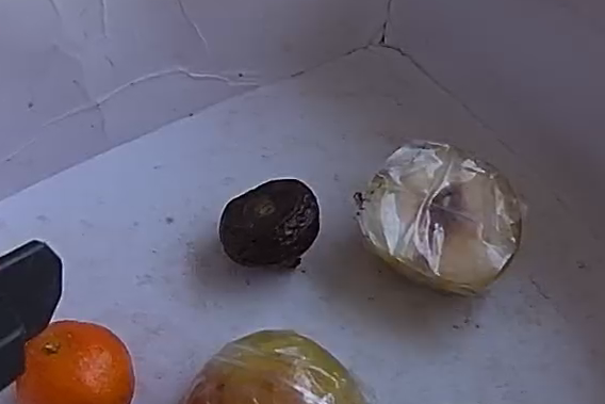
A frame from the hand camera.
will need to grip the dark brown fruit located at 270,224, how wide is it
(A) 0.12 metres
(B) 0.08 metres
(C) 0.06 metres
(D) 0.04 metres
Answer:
D
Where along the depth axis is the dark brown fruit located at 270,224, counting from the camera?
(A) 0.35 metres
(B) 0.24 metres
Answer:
B
